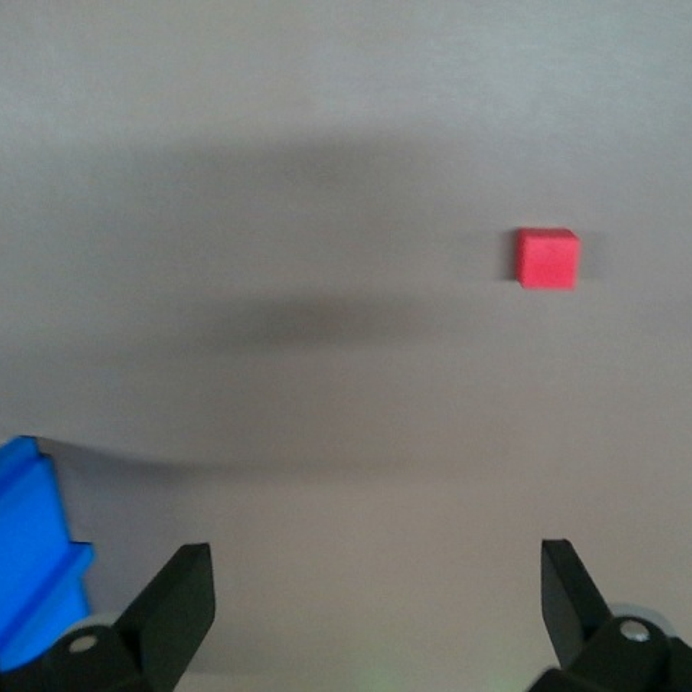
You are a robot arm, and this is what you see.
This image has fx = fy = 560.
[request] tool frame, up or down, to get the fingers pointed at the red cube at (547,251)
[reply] In the tool frame, pointing straight at the red cube at (547,251) requires the gripper to move up.
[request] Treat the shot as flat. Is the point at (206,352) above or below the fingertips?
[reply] In the shot, the point at (206,352) is above the fingertips.
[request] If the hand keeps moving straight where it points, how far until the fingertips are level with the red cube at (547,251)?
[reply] Ignoring sideways offset, the red cube at (547,251) is ahead of the fingertips along the approach axis by 21.7cm.
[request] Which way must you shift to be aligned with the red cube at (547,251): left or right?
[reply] With respect to the fingers, the red cube at (547,251) is located on the right.
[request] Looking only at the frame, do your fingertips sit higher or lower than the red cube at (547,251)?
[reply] The fingertips are lower in the frame.
